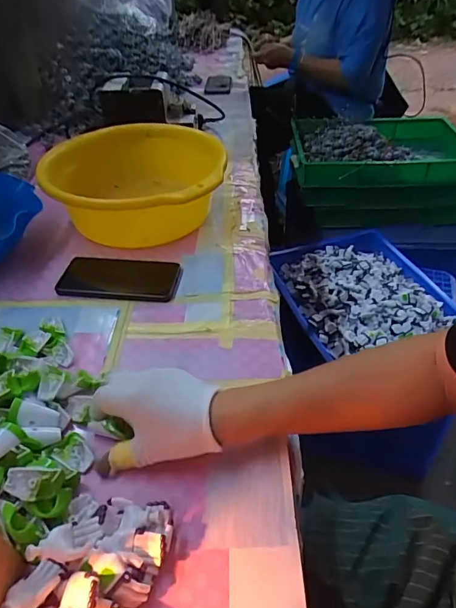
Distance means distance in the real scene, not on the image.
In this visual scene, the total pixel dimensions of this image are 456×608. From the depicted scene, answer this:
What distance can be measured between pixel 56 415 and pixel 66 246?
1.069 feet

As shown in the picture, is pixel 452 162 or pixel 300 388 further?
pixel 452 162

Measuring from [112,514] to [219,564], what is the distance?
9.8 centimetres

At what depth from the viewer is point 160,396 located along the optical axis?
0.391 metres

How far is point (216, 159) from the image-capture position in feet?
2.510

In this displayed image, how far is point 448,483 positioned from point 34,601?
113.6 centimetres

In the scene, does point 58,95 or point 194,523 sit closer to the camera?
point 194,523

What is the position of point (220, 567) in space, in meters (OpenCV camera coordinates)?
(-0.006, 0.212, 0.345)

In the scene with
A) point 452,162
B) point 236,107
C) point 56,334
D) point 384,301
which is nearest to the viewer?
point 56,334

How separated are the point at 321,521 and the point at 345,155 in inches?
45.93

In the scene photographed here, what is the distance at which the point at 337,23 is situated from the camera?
134.3 cm

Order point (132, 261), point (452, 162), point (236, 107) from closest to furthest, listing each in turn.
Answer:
1. point (132, 261)
2. point (236, 107)
3. point (452, 162)

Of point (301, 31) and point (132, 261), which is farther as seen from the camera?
point (301, 31)

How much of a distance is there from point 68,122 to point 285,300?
681 millimetres

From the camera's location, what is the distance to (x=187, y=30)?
5.196 ft

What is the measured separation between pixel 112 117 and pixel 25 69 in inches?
13.14

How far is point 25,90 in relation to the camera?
40.64 inches

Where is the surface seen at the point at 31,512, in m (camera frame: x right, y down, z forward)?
(-0.162, 0.172, 0.355)

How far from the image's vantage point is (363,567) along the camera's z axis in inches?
15.95

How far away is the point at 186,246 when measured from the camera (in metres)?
0.676

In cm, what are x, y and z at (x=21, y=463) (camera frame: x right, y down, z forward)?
(-18.1, 14.0, 37.9)

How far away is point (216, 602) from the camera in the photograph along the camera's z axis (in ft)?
1.071

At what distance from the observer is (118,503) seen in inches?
14.42
